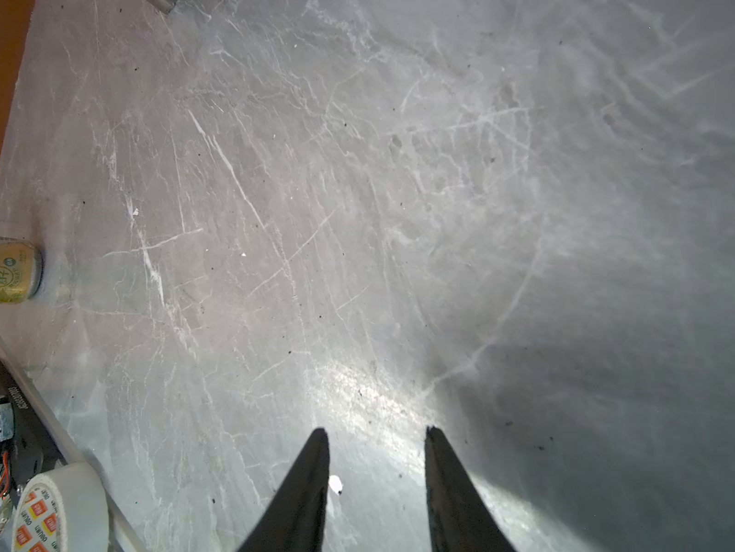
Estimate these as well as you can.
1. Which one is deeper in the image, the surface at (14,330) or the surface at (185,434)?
the surface at (14,330)
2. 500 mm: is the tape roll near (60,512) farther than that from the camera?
nope
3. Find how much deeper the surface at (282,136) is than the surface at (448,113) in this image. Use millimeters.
49 mm
